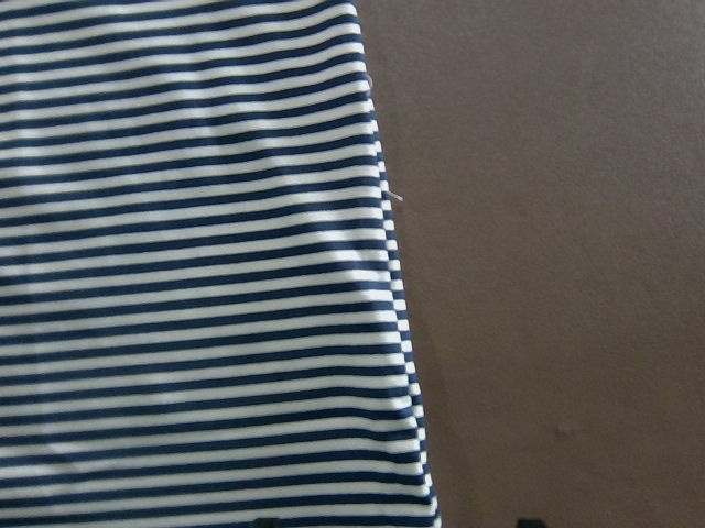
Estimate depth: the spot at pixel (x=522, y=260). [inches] 6.2in
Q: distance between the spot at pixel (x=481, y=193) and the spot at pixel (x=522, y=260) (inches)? 1.0in
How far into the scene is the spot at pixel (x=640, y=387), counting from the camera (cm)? 15.4cm
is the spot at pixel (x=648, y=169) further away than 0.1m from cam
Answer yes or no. yes
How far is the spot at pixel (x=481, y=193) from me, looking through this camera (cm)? 16.0cm
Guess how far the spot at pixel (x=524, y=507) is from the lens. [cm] 15.2cm
